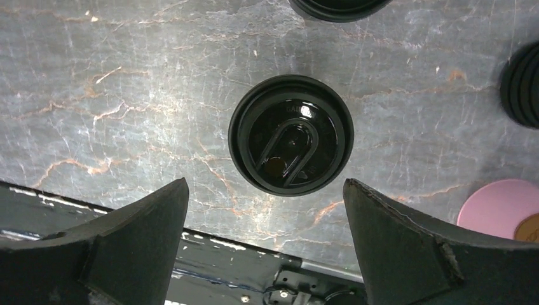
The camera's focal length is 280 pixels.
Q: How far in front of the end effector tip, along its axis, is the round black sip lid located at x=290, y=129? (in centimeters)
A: 4.8
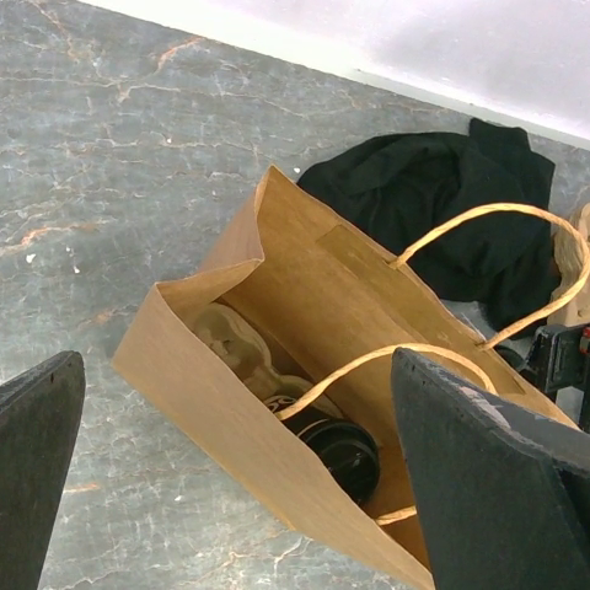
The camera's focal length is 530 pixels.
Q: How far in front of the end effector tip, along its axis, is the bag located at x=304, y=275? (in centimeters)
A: 17.3
